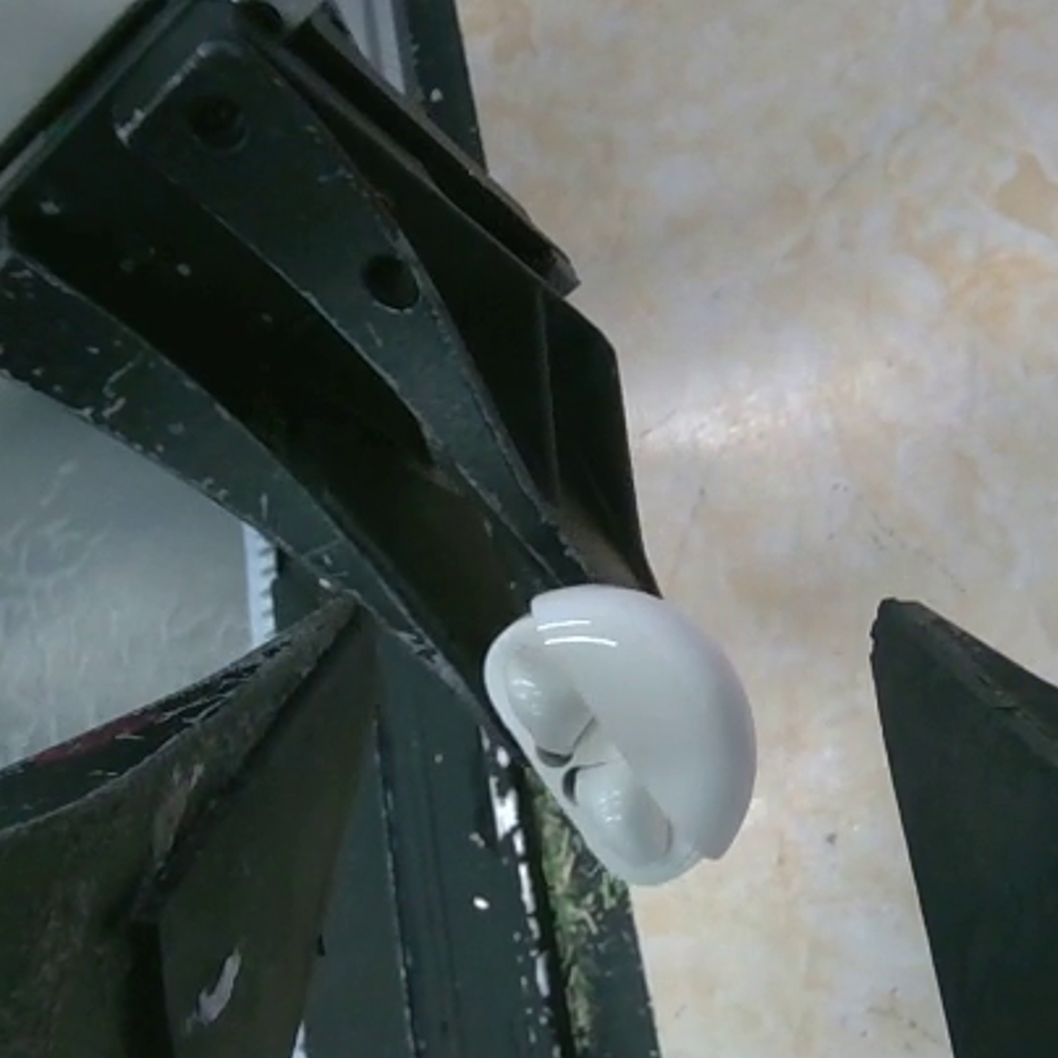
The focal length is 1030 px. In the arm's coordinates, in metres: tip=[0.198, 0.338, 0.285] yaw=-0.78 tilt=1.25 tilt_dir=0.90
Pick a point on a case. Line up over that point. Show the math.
Case: at (635, 724)
Going straight down, the gripper lands at: (631, 621)
Gap right in the image ≈ 0.001 m
Gap up in the image ≈ -0.015 m
Image right, in the arm's axes = (cos(yaw), sin(yaw)) = (cos(-0.78), sin(-0.78)) = (0.711, -0.703)
Image up, in the arm's axes = (-sin(yaw), cos(yaw)) = (0.703, 0.711)
Move = gap right · image right + gap up · image up = 0.001 · (0.711, -0.703) + (-0.015) · (0.703, 0.711) = (-0.010, -0.011) m
New position = tip + move = (0.198, 0.338) + (-0.010, -0.011) = (0.188, 0.327) m
Length of the move = √((-0.010)² + (-0.011)²) = 0.015 m
Lined up already (within 0.02 m)? 0.015 < 0.02, so yes
